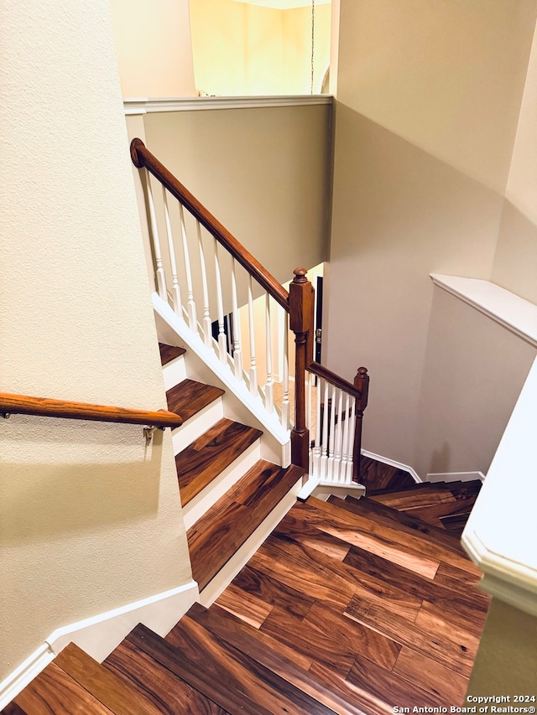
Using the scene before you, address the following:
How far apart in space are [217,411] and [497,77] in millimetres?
2882

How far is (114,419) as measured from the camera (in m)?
1.28

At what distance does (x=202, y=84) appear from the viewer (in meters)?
5.75

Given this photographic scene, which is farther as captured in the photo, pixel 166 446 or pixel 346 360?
pixel 346 360

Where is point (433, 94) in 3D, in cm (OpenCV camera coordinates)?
(118, -188, 347)

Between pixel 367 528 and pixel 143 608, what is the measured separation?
1.20m

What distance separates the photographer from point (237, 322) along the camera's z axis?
2400 millimetres

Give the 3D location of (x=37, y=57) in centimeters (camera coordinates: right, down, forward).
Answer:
(-46, -59, 96)

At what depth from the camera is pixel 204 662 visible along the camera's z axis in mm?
1663

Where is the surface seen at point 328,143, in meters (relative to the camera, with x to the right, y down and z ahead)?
(0.50, -1.77, 4.00)

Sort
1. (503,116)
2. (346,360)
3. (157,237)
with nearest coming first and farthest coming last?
(157,237) < (503,116) < (346,360)

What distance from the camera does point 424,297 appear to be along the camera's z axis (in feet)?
13.2

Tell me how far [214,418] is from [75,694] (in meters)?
1.39

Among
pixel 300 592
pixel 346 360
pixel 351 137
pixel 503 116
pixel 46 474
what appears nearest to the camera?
pixel 46 474

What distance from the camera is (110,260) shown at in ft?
4.01

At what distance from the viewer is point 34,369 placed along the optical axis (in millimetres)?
1139

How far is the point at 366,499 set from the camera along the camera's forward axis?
318 centimetres

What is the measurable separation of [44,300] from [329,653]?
1.57 metres

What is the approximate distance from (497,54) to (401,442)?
3116 mm

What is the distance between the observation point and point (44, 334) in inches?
44.7

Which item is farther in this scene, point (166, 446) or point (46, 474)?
point (166, 446)

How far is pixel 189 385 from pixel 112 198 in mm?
1543
